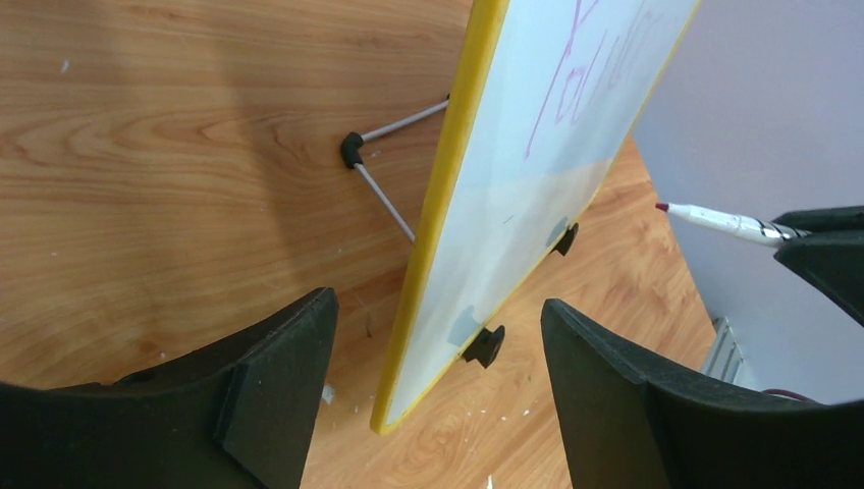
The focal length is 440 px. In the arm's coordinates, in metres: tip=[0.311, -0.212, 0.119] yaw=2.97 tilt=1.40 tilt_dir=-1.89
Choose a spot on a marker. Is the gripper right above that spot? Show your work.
Marker: at (766, 233)
Going straight down, the gripper lands at: (434, 305)
Error right in the picture ≈ 0.119 m
Error up in the picture ≈ 0.041 m
Picture right, in the arm's axes = (cos(yaw), sin(yaw)) = (cos(2.97), sin(2.97)) = (-0.985, 0.171)
Picture up, in the arm's axes = (-sin(yaw), cos(yaw)) = (-0.171, -0.985)
Move = error right · picture right + error up · picture up = 0.119 · (-0.985, 0.171) + 0.041 · (-0.171, -0.985) = (-0.124, -0.020) m
New position = tip + move = (0.311, -0.212) + (-0.124, -0.020) = (0.187, -0.232) m
Length of the move = √((-0.124)² + (-0.020)²) = 0.126 m
Lined up (within 0.02 m)? 0.126 ≥ 0.02, so no
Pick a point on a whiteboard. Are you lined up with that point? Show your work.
Whiteboard: at (562, 60)
Going straight down, the gripper lands at: (434, 305)
Error right in the picture ≈ 0.001 m
Error up in the picture ≈ 0.065 m
Picture right, in the arm's axes = (cos(yaw), sin(yaw)) = (cos(2.97), sin(2.97)) = (-0.985, 0.171)
Picture up, in the arm's axes = (-sin(yaw), cos(yaw)) = (-0.171, -0.985)
Move = error right · picture right + error up · picture up = 0.001 · (-0.985, 0.171) + 0.065 · (-0.171, -0.985) = (-0.012, -0.064) m
New position = tip + move = (0.311, -0.212) + (-0.012, -0.064) = (0.299, -0.276) m
Length of the move = √((-0.012)² + (-0.064)²) = 0.065 m
Lined up (within 0.02 m)? 0.065 ≥ 0.02, so no
